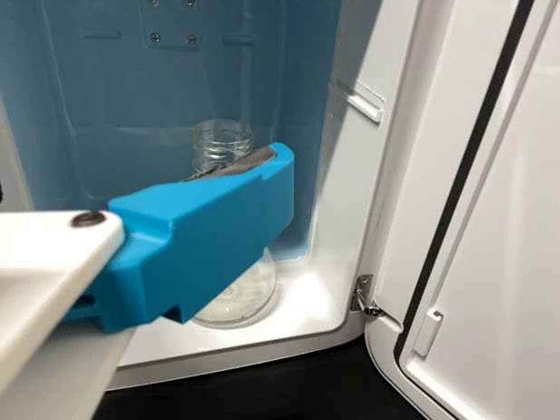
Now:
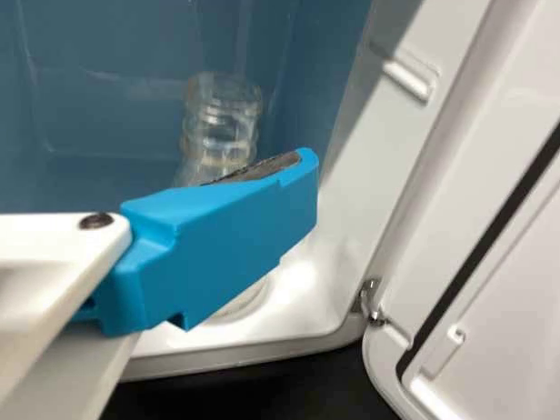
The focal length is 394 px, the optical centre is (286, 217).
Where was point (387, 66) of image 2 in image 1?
[350, 98]
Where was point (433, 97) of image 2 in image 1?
[383, 119]
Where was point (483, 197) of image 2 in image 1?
[433, 193]
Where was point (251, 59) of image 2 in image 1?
[250, 103]
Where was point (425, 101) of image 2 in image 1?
[378, 122]
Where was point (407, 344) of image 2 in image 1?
[399, 328]
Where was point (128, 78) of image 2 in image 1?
[150, 131]
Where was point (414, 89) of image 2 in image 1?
[369, 114]
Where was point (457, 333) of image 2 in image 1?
[436, 313]
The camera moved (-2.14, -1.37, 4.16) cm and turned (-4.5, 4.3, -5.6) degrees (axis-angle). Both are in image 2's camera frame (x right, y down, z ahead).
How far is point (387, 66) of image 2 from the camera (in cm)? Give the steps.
In image 1: (350, 98)
Lens distortion: small
Corrected for the turn = (350, 98) rotated by (4.5, -4.3, 5.6) degrees = (334, 70)
Disparity in x = 334 - 387 = -53 px
Pixels from centre = 334 - 286 = 48 px
Depth = (focal length * move right - pixels from centre * move ahead) / disparity = (394 * (-2.14) - 48 * 4.16) / (-53) = (-843.16 - 199.68) / (-53) = -1042.84 / (-53) = 19.7 cm
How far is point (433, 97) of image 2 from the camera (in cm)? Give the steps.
In image 1: (383, 119)
Lens distortion: small
Corrected for the turn = (383, 119) rotated by (4.5, -4.3, 5.6) degrees = (365, 96)
Disparity in x = 365 - 433 = -68 px
Pixels from centre = 365 - 286 = 79 px
Depth = (focal length * move right - pixels from centre * move ahead) / disparity = (394 * (-2.14) - 79 * 4.16) / (-68) = (-843.16 - 328.64) / (-68) = -1171.8 / (-68) = 17.2 cm
